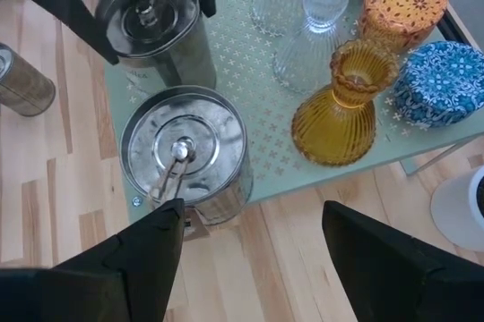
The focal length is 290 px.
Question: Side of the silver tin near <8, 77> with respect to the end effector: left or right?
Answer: Left

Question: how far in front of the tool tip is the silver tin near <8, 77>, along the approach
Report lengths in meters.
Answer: ~0.316 meters

